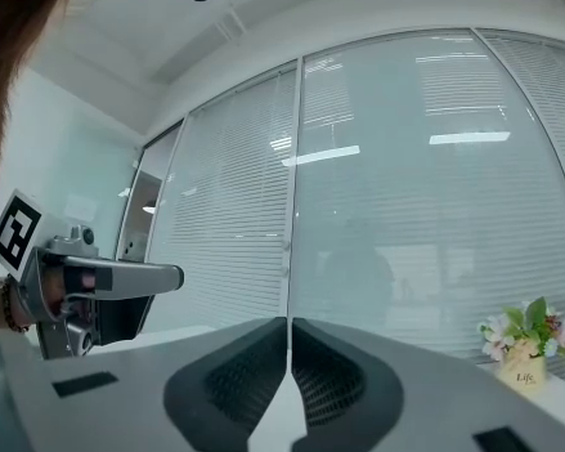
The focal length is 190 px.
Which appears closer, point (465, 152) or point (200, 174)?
point (465, 152)

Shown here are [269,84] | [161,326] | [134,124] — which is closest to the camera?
[161,326]

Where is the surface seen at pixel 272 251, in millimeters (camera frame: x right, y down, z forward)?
(-40, 100, 748)

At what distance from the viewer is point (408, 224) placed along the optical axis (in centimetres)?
54.3

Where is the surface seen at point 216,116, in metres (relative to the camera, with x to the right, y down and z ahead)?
(-0.471, -0.773, 1.241)

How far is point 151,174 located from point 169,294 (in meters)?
1.31

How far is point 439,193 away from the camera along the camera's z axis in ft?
1.67

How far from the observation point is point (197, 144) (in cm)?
124.7

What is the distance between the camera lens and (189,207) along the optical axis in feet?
3.56

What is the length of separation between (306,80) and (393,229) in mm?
914

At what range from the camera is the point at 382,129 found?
0.65 m

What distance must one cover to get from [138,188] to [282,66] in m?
1.82

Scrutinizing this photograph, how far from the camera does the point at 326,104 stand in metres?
0.81

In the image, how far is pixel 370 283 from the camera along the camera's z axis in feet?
1.84

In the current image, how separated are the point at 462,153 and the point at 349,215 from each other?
464 mm

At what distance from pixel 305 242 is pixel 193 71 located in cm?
245.6

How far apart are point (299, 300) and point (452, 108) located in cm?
93.7

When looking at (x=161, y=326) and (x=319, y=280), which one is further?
(x=161, y=326)

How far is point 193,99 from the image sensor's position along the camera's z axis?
4.921 ft

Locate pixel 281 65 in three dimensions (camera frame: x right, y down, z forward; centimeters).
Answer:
(-2.0, -104.2, 104.6)

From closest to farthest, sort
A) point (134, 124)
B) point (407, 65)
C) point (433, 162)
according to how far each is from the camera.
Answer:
1. point (433, 162)
2. point (407, 65)
3. point (134, 124)

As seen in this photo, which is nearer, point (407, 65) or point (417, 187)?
point (417, 187)

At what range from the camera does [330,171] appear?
28.20 inches
